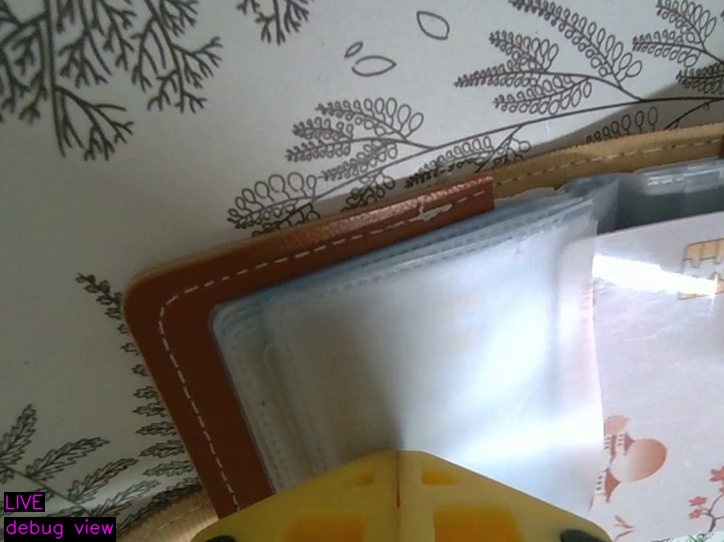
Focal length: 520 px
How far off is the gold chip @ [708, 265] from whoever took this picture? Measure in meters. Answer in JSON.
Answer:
{"answer_m": 0.086}
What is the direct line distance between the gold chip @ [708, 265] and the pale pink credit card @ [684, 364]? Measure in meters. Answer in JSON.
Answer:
{"answer_m": 0.021}
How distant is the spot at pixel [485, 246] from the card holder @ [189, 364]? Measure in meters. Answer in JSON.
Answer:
{"answer_m": 0.047}
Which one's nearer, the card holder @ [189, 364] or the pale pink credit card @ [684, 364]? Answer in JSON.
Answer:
{"answer": "card holder"}
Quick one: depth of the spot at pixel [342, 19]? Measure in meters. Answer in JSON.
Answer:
{"answer_m": 0.068}
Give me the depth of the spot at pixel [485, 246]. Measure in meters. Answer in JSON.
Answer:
{"answer_m": 0.079}
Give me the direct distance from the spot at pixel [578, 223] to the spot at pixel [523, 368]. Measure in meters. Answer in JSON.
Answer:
{"answer_m": 0.027}
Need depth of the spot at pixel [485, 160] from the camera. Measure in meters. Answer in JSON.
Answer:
{"answer_m": 0.084}
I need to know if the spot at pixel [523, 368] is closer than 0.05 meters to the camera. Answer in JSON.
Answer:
{"answer": false}
